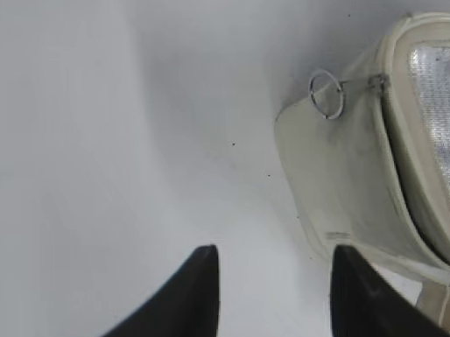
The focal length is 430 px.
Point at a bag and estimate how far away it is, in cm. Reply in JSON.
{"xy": [415, 159], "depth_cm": 21.3}
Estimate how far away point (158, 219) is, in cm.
29.9
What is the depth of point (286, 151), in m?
0.336
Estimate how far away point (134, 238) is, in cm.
29.1
